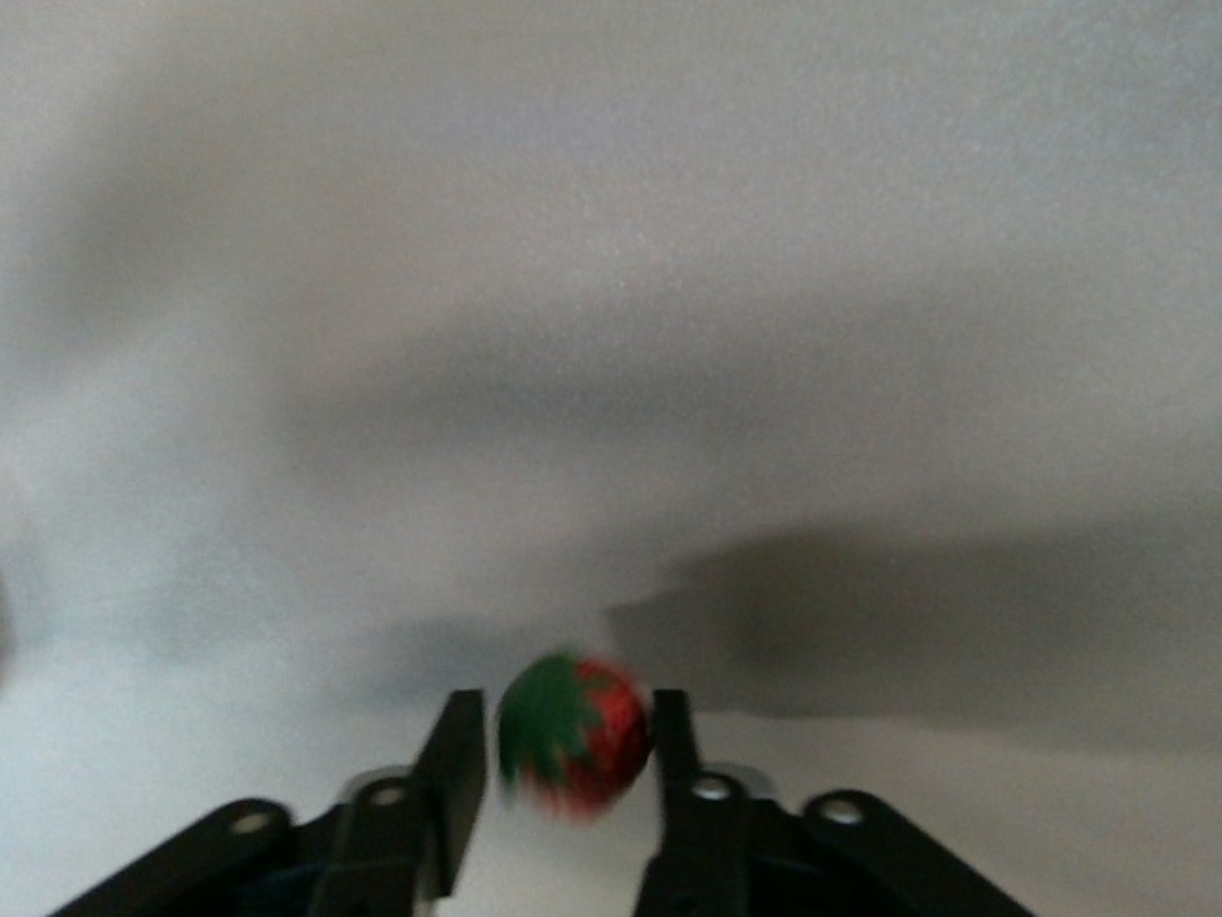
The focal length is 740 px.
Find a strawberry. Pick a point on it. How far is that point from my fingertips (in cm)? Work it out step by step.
Where the fingertips would meet: at (567, 730), depth ≈ 16.4 cm
Strawberry: at (573, 734), depth ≈ 13.8 cm
Ahead = object depth - fingertip depth = 13.8 - 16.4 = -2.6 cm
Right of the fingertips ≈ 0.3 cm
Down from the fingertips ≈ -0.9 cm
Distance = √(ahead² + right² + down²) = √((-2.6)² + 0.3² + (-0.9)²) = 2.8 cm
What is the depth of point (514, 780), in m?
0.142
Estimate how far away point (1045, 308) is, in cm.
12.2
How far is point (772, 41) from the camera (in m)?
0.125
